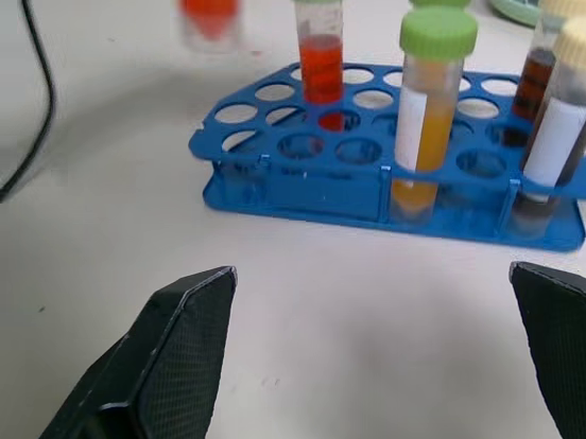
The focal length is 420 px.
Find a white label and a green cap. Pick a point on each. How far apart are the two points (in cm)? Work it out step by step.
White label: pixel (565, 119), depth ≈ 19.4 cm
Green cap: pixel (437, 32), depth ≈ 17.6 cm
Difference in the image plane ≈ 7.1 cm
Depth difference = 19.4 - 17.6 = 1.8 cm
Distance = √(difference in the image plane² + depth difference²) = √(7.1² + 1.8²) = 7.3 cm
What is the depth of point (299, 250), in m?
0.253
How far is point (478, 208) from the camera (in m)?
0.257
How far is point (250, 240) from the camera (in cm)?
25.9
